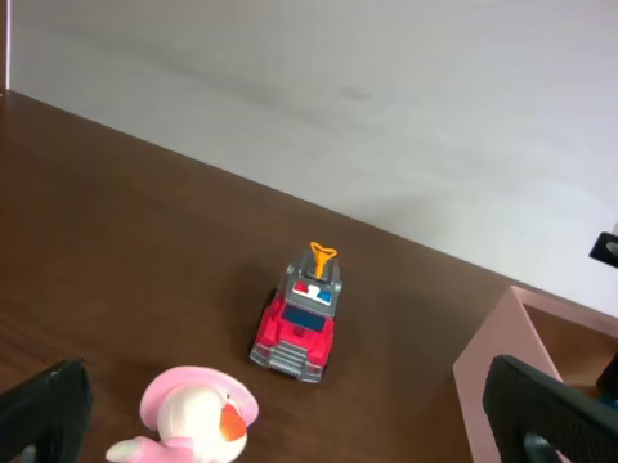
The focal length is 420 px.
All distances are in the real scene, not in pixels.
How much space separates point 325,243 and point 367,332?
0.158 m

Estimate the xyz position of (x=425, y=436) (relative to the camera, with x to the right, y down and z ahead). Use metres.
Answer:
(0.090, 0.158, 0.324)

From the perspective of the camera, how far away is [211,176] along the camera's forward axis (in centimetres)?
60.5

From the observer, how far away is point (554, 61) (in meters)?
0.515

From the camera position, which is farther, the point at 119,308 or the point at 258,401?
the point at 119,308

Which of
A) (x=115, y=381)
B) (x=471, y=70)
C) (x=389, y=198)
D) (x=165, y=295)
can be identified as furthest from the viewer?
(x=389, y=198)

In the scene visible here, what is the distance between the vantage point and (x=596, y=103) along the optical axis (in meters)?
0.527

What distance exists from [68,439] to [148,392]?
0.522 feet

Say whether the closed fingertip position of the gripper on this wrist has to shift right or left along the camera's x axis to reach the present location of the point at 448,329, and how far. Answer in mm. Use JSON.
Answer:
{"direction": "right", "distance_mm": 158}

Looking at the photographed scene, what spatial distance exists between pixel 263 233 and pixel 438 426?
0.926 feet

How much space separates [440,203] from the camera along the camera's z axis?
2.004ft

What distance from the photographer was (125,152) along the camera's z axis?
1.896 ft

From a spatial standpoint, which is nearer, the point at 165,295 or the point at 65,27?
the point at 165,295

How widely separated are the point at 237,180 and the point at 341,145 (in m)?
0.161

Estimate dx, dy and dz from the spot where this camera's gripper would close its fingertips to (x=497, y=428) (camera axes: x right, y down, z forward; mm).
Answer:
(47, 10, -2)

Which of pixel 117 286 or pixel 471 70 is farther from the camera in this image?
pixel 471 70

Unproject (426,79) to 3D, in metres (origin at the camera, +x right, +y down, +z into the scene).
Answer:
(0.151, -0.197, 0.544)

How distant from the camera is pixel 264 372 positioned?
12.79 inches

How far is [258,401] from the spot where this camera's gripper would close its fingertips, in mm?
225

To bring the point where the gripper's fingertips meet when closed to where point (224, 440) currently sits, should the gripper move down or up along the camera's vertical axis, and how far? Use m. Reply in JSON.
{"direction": "down", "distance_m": 0.078}

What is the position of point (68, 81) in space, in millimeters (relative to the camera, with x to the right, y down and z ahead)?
(-368, -230, 620)

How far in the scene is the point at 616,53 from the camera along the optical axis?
503 millimetres

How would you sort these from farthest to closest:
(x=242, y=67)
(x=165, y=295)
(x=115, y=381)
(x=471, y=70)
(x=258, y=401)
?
(x=242, y=67), (x=471, y=70), (x=165, y=295), (x=258, y=401), (x=115, y=381)

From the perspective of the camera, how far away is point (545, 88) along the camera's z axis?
0.528 metres

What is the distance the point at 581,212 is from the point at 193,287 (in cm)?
52.7

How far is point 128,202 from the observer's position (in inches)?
18.53

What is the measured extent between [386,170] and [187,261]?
1.055 ft
